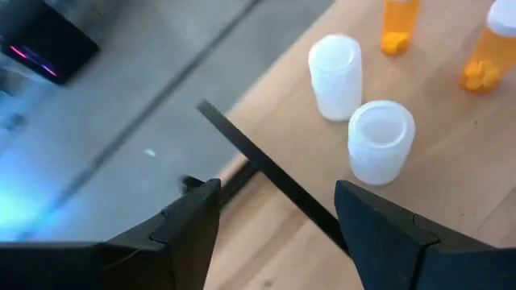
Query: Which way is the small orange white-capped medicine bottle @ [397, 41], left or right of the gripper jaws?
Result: right
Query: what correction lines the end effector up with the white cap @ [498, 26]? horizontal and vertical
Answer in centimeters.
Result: right 11.6cm, up 6.8cm
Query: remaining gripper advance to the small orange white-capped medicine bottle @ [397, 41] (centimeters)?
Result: 11.8cm
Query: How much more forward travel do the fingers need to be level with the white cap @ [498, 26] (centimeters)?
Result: 5.5cm
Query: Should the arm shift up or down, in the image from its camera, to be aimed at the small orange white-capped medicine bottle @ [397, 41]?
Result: up
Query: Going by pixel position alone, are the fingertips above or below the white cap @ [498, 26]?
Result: below
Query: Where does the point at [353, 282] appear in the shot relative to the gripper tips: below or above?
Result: below
